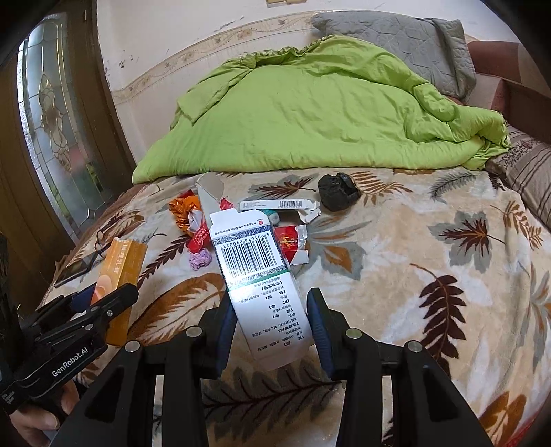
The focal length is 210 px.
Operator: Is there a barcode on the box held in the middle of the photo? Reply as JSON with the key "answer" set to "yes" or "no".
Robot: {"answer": "yes"}
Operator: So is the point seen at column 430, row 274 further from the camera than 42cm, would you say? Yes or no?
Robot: No
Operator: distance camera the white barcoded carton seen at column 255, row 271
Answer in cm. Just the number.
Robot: 9.6
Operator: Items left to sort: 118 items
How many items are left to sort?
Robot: 118 items
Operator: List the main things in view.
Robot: Bed, leaf-patterned sheet, green cover, grey cushion or folded cloth, pile of small items, white box, orange package, black grippers, door
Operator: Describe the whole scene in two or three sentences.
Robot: A bed is covered with a leaf-patterned sheet, with a bright green cover bunched up towards the far side. A small pile of mixed items lies on the sheet, and black grippers in the foreground hold a white box and an orange package. A wooden door with decorative glass stands on the left.
